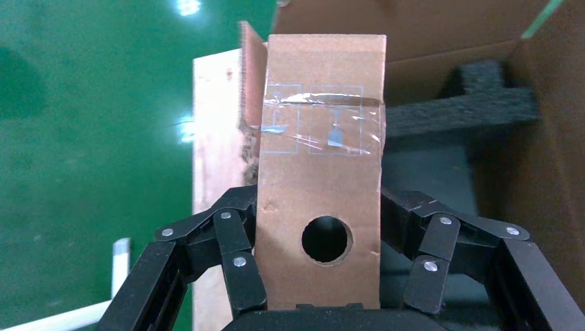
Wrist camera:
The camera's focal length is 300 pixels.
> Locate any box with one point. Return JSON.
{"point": [321, 173]}
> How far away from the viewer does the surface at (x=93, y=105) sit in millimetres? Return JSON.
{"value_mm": 538}
